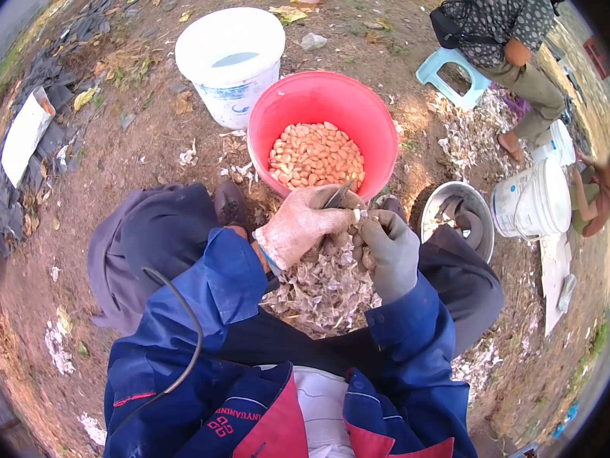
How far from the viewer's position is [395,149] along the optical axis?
17.52 inches

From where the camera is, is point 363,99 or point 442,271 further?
point 363,99

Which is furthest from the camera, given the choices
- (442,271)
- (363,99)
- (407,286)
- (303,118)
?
(303,118)

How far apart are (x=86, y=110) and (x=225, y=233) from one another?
1160 mm

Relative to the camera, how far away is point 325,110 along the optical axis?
58.3cm

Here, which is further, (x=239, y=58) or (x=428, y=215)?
(x=428, y=215)

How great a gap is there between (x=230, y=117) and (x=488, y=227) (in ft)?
3.100

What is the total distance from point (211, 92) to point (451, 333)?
717 millimetres

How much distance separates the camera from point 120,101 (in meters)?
0.710

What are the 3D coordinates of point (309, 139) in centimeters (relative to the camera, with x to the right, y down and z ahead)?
(1.6, -24.8, 62.6)

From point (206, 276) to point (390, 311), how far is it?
253mm

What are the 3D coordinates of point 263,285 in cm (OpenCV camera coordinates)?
(-5.6, 7.7, 31.0)

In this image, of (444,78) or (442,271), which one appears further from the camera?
(444,78)

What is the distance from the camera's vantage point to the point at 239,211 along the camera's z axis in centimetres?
69.4

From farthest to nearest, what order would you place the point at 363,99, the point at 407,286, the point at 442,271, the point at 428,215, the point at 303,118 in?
the point at 428,215 → the point at 303,118 → the point at 363,99 → the point at 442,271 → the point at 407,286

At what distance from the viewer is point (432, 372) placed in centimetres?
28.1

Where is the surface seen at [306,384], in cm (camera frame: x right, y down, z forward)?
(0.6, 22.8, 29.0)

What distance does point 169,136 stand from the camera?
74.2 cm

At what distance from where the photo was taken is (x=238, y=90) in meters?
0.488

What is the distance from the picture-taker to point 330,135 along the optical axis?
24.75 inches

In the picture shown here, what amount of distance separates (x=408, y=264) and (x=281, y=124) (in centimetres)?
50.3

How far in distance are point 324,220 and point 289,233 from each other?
45 mm

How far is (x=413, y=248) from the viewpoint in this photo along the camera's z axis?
29.8 centimetres
